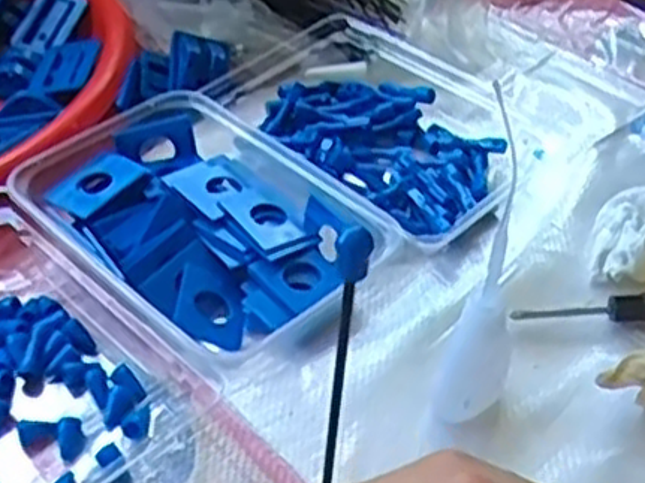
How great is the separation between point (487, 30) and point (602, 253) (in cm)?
22.3

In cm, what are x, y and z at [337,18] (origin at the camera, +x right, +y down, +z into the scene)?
(0.9, -13.5, 57.8)

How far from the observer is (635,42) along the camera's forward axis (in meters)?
0.60

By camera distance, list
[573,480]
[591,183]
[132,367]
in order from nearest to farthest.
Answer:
1. [573,480]
2. [132,367]
3. [591,183]

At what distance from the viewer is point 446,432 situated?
39.0cm

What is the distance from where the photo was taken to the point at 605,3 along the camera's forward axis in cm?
64.0

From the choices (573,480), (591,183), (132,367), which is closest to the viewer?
(573,480)

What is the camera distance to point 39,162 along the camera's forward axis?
0.47 m

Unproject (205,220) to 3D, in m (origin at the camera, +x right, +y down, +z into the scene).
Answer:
(-0.055, -0.010, 0.456)

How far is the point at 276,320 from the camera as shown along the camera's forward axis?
426 millimetres

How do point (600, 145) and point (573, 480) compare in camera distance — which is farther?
point (600, 145)

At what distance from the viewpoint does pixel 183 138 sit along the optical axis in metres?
0.50

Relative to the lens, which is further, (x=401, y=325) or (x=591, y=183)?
(x=591, y=183)

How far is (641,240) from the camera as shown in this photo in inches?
17.00

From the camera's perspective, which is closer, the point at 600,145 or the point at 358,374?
the point at 358,374

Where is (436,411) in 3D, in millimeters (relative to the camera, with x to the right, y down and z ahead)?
(48, 71, 397)

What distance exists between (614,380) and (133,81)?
30.6 centimetres

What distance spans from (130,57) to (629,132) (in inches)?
11.29

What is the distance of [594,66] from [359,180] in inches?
7.73

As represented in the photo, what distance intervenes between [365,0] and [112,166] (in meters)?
0.21

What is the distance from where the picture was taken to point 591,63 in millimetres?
596

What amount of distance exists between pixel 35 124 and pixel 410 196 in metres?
0.20

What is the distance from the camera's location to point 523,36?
622 millimetres
